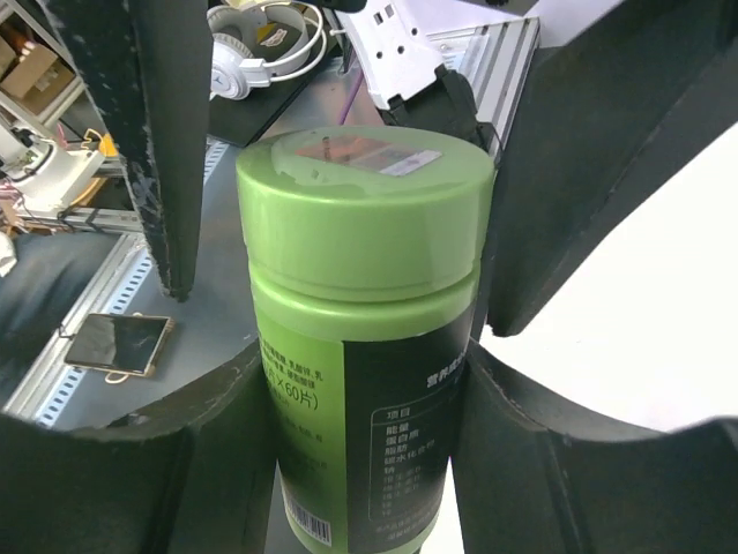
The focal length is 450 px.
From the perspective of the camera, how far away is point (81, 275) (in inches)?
28.98

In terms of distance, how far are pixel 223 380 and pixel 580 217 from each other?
0.084 metres

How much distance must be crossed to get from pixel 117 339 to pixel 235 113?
0.422 m

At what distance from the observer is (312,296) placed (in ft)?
0.269

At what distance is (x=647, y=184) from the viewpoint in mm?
90

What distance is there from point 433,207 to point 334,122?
653mm

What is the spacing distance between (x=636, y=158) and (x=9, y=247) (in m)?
1.061

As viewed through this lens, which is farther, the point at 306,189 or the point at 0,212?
the point at 0,212

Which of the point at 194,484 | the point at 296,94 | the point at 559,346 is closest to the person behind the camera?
the point at 194,484

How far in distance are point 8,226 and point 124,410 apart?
0.585 meters

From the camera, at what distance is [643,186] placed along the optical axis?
90 mm

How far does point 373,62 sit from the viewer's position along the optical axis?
0.379 meters

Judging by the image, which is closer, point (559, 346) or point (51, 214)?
point (559, 346)

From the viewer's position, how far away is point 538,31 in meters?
0.628

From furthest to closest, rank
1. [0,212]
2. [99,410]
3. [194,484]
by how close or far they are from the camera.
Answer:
[0,212] > [99,410] > [194,484]

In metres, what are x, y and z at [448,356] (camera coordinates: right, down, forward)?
(0.017, 0.017, 0.096)

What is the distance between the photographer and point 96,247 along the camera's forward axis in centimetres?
76.2

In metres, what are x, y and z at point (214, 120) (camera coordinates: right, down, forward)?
(-0.272, -0.275, 0.792)

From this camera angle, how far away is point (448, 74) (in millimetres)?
389

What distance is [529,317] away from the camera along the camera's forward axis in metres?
0.117

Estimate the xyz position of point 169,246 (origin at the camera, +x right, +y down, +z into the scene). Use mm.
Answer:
(-43, -7, 97)

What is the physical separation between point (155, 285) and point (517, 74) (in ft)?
1.877

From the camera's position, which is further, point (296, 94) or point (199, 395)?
point (296, 94)
